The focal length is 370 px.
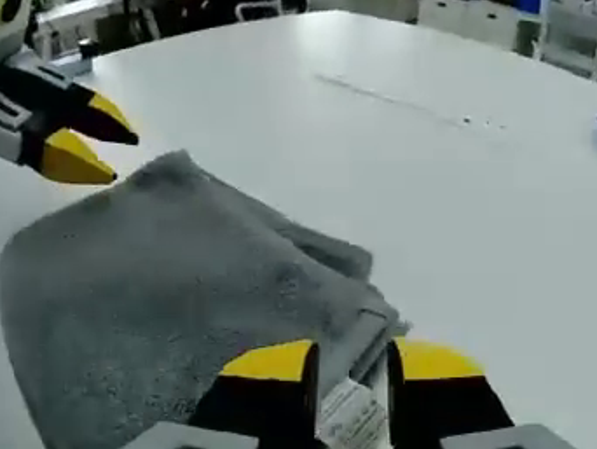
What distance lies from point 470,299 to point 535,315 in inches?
1.75

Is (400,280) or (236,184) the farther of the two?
(236,184)

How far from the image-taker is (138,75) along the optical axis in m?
0.523

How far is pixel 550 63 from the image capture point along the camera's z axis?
6.122 feet

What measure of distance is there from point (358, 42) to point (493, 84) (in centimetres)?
30.8

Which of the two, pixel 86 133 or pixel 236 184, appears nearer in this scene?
pixel 86 133

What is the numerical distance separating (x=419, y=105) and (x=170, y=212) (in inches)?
13.43

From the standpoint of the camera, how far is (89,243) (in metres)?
0.214

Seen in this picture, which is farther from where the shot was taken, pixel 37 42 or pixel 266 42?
pixel 37 42

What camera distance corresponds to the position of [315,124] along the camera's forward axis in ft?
1.256

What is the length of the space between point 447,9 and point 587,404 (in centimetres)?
274.1

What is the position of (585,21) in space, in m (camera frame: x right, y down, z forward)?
(1.887, -1.296, 1.611)

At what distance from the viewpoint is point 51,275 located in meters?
0.191

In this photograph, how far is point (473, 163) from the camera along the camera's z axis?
32.5 centimetres

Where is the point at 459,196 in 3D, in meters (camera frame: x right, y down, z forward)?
(0.133, -0.021, 0.284)

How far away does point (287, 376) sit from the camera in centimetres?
9.0

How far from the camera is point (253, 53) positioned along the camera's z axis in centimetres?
61.5

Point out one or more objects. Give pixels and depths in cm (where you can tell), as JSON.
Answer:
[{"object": "white tag", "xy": [353, 420]}, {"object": "towel", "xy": [156, 294], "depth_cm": 19.0}]
